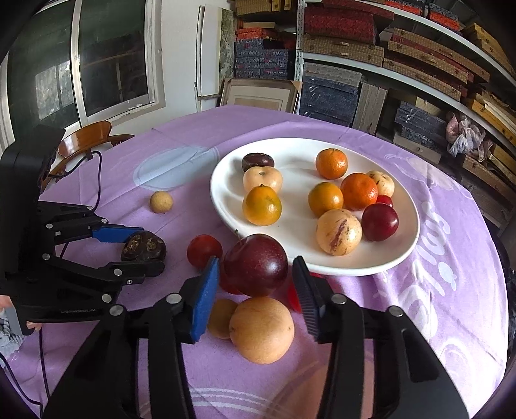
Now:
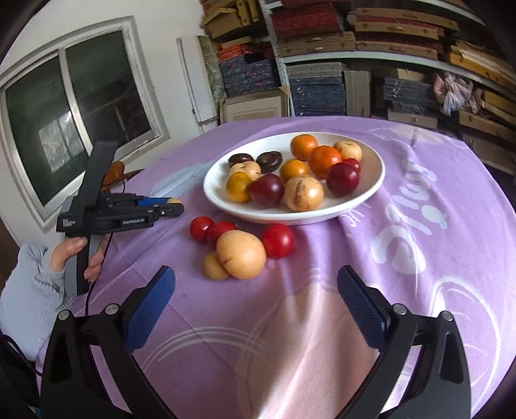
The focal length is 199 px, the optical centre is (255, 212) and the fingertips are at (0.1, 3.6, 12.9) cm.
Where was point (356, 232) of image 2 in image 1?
[388, 289]
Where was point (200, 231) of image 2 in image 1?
[200, 254]
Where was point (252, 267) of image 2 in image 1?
[277, 352]
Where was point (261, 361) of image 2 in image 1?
out of view
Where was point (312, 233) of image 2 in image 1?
[346, 285]
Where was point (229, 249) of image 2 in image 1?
[249, 330]
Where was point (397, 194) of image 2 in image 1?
[420, 244]
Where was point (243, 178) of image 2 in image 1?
[270, 197]
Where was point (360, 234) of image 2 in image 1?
[390, 291]
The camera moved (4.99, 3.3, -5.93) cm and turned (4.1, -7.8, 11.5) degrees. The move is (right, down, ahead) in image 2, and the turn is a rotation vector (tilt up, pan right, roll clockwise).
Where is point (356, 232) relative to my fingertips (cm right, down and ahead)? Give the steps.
Same point in image 1: (388, 289)
Lens distortion: too large to triangulate
Depth by eye ≈ 17.6 cm
Right of the camera ≈ 9.9 cm
Down from the camera ≈ 1.9 cm
Offset = (right, down, depth) - fingertips = (9.9, 1.9, 17.6) - (0.1, 3.6, 12.9) = (9.8, -1.7, 4.7) cm
Would closing now pinch that exact spot? no
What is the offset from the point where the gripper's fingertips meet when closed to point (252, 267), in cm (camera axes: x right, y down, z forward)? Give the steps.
Same point in image 1: (277, 352)
Lens distortion: large, but it has little effect on this depth
Corrected for the turn = (277, 352) rotated by (-4.1, 7.8, -11.5) degrees = (339, 369)
Disparity in y = 369 - 267 = 102 px
Pixels from centre = 369 - 212 = 157 px
Depth = (focal length × move down - pixels from centre × move ahead) / disparity = (199 × 3.3 - 157 × (-5.93)) / 102 = (656.7 - (-931.01)) / 102 = 1587.71 / 102 = 15.6 cm
Right of the camera = (x - centre x) × depth / focal length = (252 - 255) × 15.6 / 199 = -0.2 cm
Down from the camera = (y - centre y) × depth / focal length = (267 - 212) × 15.6 / 199 = 4.3 cm
Offset = (right, down, depth) - fingertips = (-0.2, 4.3, 15.6) - (0.1, 3.6, 12.9) = (-0.3, 0.7, 2.7) cm
Would closing now pinch that exact spot? no
